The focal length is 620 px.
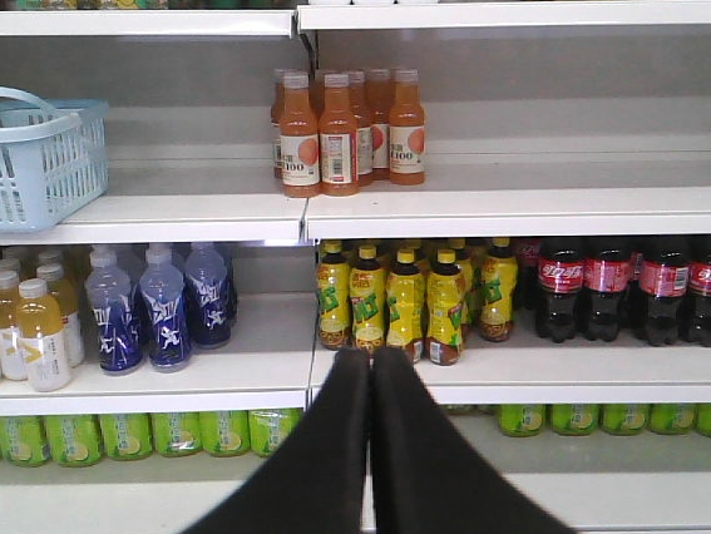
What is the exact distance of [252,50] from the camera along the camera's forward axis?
1.169 metres

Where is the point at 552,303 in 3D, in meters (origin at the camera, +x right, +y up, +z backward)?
(0.356, -0.067, -1.127)

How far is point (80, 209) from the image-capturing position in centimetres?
98.1

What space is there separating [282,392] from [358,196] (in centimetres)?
34.9

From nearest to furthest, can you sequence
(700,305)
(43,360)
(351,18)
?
(351,18), (43,360), (700,305)

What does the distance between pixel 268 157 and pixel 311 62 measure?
0.204 metres

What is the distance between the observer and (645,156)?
1220 millimetres

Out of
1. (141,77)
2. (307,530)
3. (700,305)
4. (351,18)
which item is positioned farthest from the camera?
(141,77)

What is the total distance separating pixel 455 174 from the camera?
1147mm

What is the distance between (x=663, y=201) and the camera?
96.9cm

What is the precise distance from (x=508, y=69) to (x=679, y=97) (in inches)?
13.30

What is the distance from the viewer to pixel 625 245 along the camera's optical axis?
1.098m

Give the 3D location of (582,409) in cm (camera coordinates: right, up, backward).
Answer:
(45.2, -28.4, -125.0)

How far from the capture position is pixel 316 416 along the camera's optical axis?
9.2 cm

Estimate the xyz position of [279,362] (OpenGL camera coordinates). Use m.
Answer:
(-0.137, -0.171, -1.123)

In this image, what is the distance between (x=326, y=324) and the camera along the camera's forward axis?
1134 millimetres

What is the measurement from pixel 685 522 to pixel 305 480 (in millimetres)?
1238

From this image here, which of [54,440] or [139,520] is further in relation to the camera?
[54,440]

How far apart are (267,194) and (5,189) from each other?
379mm

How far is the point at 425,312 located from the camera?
1.088m

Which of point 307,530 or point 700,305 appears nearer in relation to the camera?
point 307,530

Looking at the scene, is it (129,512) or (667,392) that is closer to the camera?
(667,392)

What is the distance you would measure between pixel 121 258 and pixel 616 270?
0.859 metres
